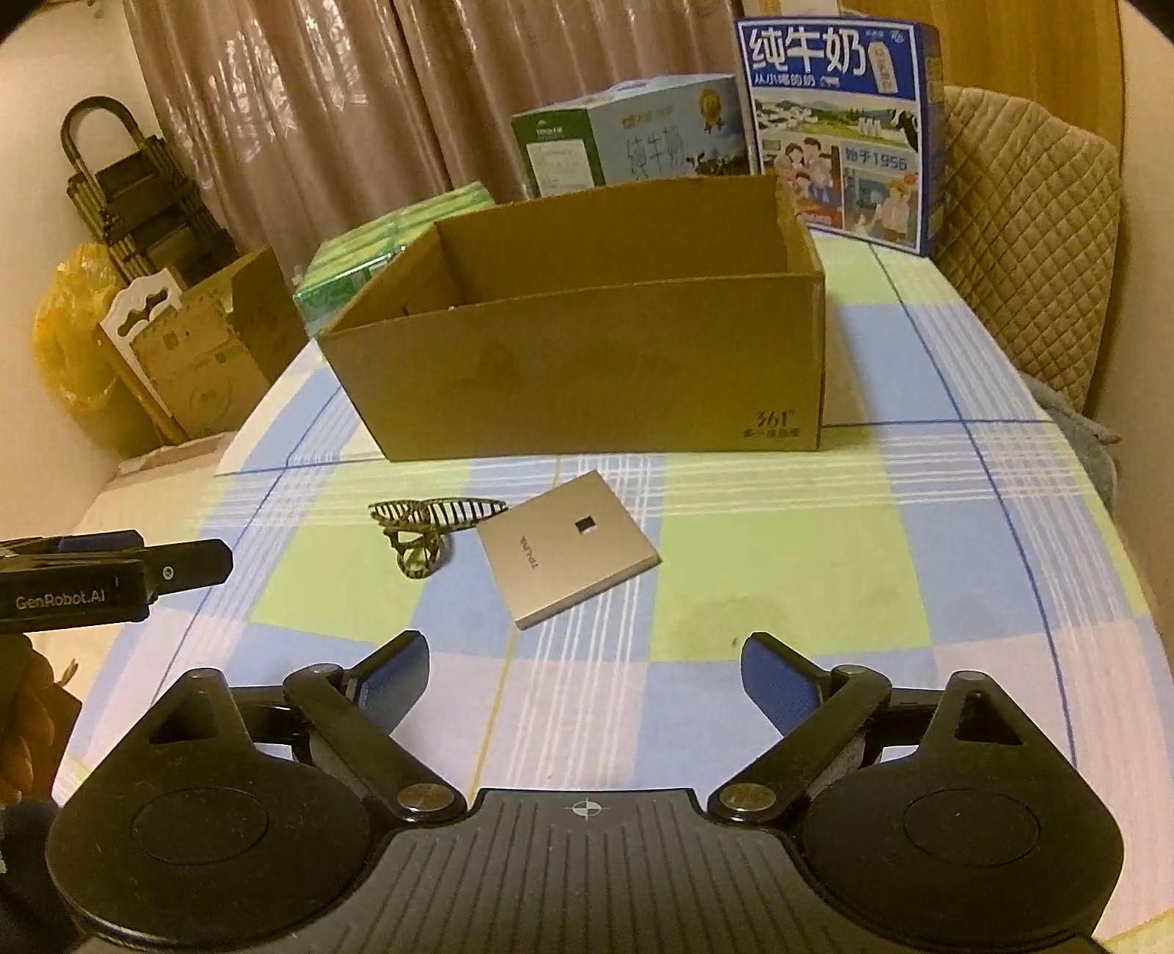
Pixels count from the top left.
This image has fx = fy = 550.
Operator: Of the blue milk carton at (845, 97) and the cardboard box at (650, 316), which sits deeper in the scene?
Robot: the blue milk carton
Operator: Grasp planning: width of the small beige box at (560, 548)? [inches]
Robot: about 3.5 inches
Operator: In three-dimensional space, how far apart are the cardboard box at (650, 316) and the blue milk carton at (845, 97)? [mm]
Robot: about 433 millimeters
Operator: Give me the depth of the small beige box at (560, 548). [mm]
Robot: about 323 millimeters
